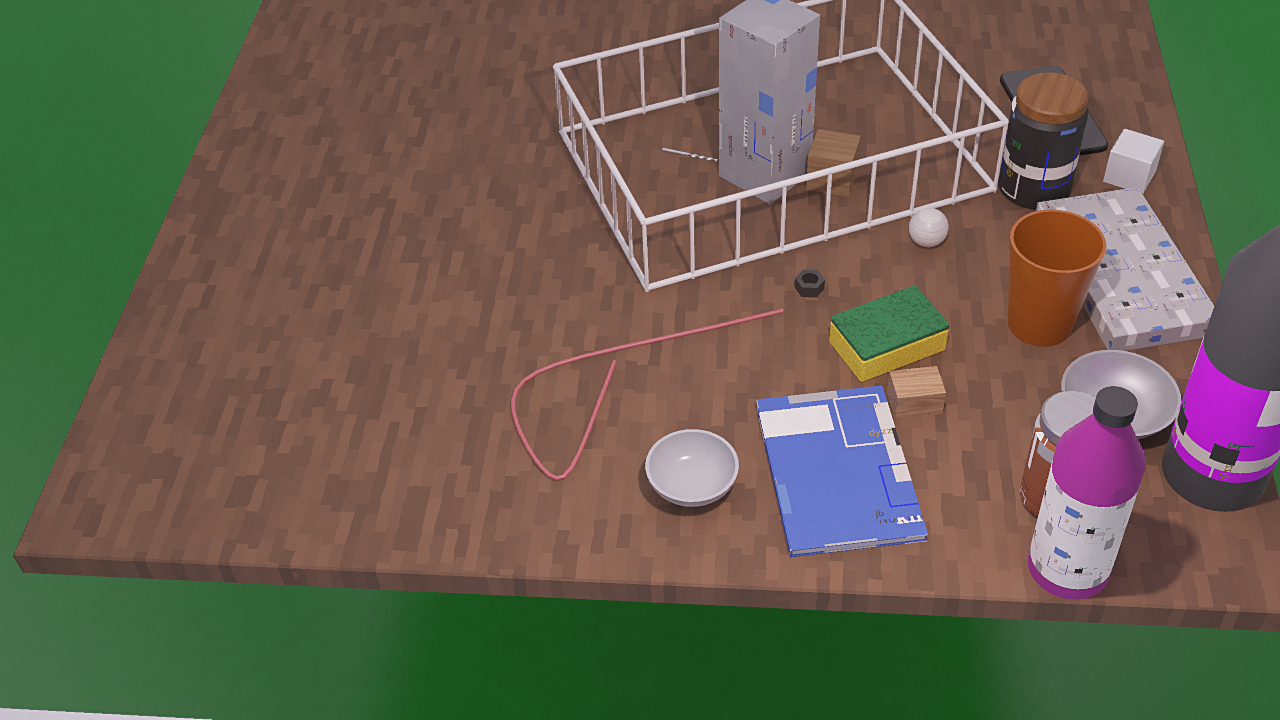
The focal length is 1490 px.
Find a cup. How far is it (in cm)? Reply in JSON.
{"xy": [1045, 290], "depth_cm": 135.6}
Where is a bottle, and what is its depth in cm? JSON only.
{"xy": [1088, 499], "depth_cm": 113.2}
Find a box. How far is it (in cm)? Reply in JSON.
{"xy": [766, 93], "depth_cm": 147.8}
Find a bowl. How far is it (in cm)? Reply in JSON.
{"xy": [1133, 377], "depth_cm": 137.4}
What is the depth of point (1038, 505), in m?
1.268
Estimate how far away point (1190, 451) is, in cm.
125.6
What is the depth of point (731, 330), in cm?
145.2
